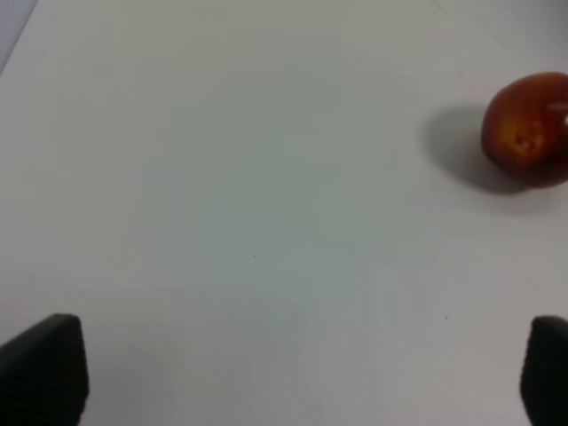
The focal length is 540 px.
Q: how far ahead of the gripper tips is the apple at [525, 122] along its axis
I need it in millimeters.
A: 244
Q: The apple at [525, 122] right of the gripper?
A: Yep.
